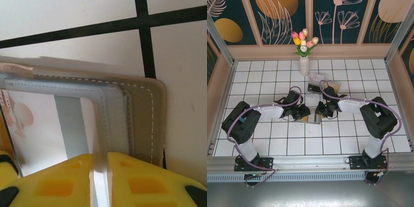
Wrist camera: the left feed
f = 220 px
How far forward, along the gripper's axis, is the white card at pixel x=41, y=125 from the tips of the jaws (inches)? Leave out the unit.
0.6

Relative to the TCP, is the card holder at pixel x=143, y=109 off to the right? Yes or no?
Yes.

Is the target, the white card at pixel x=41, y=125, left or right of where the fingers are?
left

